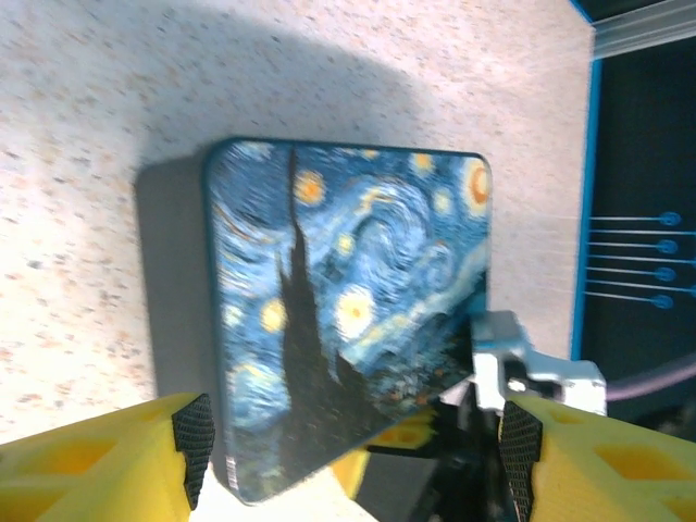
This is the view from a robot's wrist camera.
Work out which of the spot at pixel (414, 91) and the spot at pixel (427, 240) is closer to the camera.
A) the spot at pixel (427, 240) B) the spot at pixel (414, 91)
A)
I want to know how far the spot at pixel (110, 221) is from the camera.
A) 79.4 cm B) 17.7 cm C) 8.4 cm D) 37.5 cm
B)
Please give distance of the spot at pixel (414, 91) from the spot at pixel (110, 221).
A) 94.9 cm B) 22.7 cm C) 46.4 cm D) 11.1 cm
B)
Pick the farther one: the spot at pixel (506, 327) or the spot at pixel (498, 46).
A) the spot at pixel (506, 327) B) the spot at pixel (498, 46)
B)
Which is nearer to us in this shot, the spot at pixel (311, 137) or the spot at pixel (123, 310)?
A) the spot at pixel (311, 137) B) the spot at pixel (123, 310)
B)
